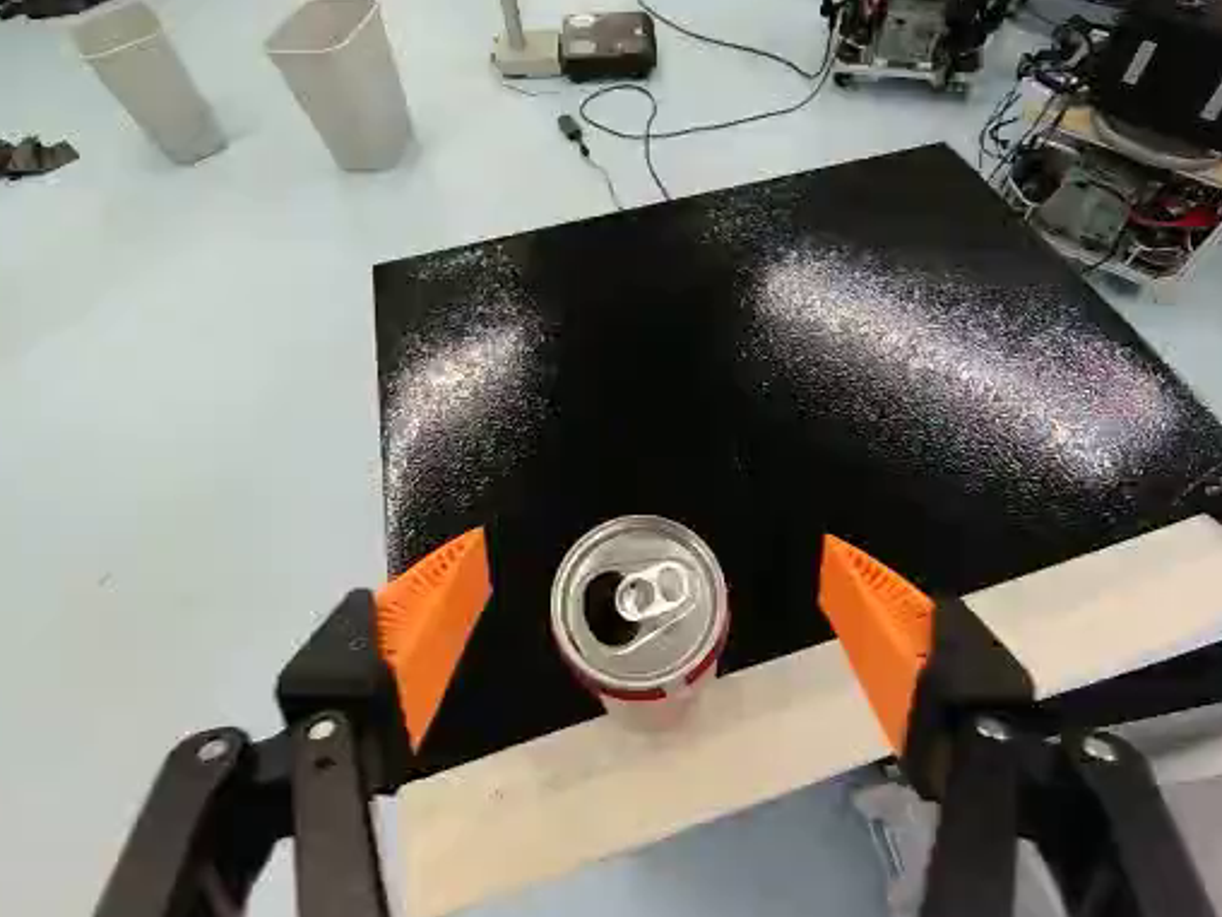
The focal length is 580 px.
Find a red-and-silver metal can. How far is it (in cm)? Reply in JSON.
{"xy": [641, 598], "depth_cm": 18.7}
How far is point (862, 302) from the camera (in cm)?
38.5
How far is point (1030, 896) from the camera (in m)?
0.468
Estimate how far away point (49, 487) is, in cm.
126.0
